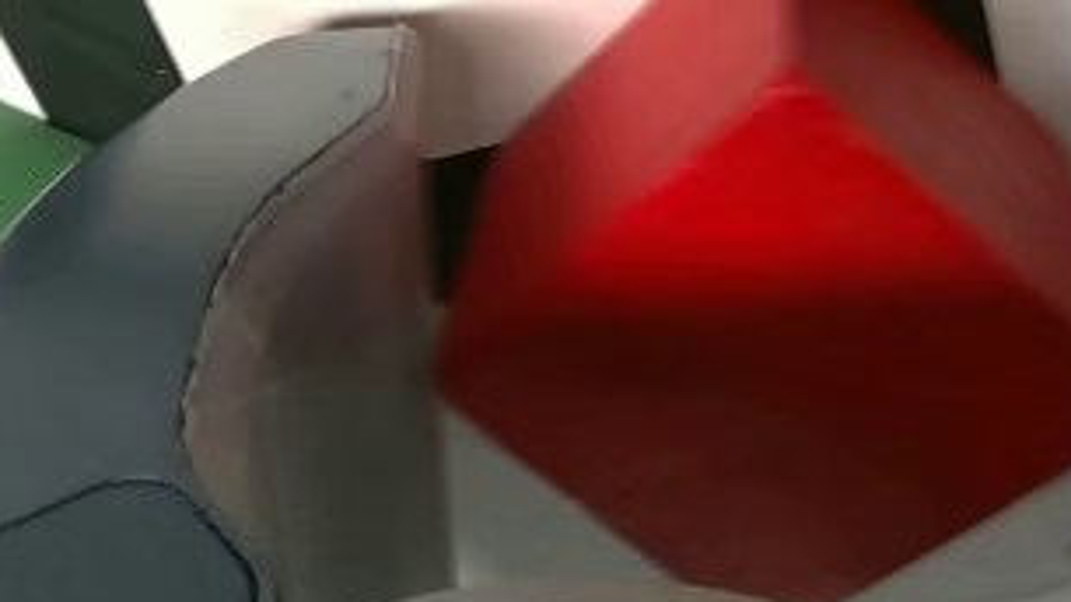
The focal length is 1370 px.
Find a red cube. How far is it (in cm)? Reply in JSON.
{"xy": [785, 309], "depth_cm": 10.6}
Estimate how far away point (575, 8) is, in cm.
13.5
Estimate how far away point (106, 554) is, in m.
0.071
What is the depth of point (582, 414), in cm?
11.8
